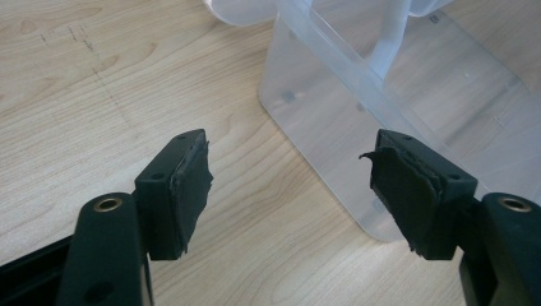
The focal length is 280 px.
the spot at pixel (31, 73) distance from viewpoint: 21.0 centimeters
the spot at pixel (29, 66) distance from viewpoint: 21.2 centimeters
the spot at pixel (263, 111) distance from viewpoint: 23.8 centimeters
